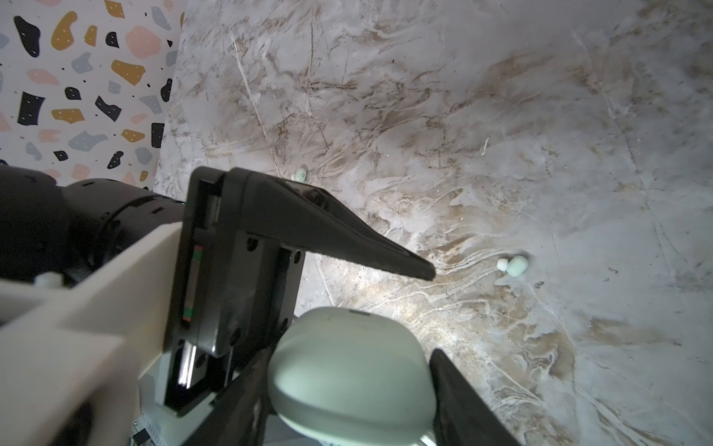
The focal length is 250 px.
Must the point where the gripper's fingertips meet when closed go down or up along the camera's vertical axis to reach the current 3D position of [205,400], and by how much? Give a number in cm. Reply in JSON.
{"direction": "down", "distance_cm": 3.0}

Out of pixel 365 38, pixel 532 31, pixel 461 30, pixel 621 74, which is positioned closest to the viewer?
pixel 621 74

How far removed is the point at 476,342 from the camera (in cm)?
28.2

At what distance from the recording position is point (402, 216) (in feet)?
1.036

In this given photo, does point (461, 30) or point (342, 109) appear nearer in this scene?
point (461, 30)

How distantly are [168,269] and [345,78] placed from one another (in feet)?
1.075

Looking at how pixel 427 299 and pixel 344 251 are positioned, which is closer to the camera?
pixel 344 251

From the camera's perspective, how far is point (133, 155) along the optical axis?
582mm

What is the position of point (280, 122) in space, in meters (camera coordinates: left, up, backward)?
(0.113, 0.147, -0.400)

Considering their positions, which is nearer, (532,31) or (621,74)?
(621,74)

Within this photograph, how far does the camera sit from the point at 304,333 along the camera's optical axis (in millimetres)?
88

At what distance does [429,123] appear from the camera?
0.297 metres

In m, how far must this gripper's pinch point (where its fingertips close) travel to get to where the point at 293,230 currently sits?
0.051

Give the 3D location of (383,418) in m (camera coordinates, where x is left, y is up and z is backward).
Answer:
(-0.010, -0.059, -0.079)

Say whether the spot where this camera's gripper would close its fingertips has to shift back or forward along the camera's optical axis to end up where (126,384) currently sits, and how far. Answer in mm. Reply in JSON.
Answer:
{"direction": "back", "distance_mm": 43}

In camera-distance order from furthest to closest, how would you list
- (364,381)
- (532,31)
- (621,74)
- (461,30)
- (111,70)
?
(111,70) > (461,30) > (532,31) > (621,74) > (364,381)

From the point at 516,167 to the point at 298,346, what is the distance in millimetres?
275

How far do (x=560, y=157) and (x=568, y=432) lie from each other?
0.255m

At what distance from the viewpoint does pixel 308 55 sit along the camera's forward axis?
0.371 m

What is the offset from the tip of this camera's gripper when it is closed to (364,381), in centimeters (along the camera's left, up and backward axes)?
(-0.5, 0.2, 1.4)

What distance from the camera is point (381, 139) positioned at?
12.80 inches

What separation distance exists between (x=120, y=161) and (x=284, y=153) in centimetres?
45.4

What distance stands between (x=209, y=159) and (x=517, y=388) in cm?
57.4

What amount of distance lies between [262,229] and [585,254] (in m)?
0.296

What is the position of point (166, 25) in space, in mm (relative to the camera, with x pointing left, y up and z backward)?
(402, 399, -540)

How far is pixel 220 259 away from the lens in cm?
9.6

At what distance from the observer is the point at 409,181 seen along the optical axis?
1.020 ft
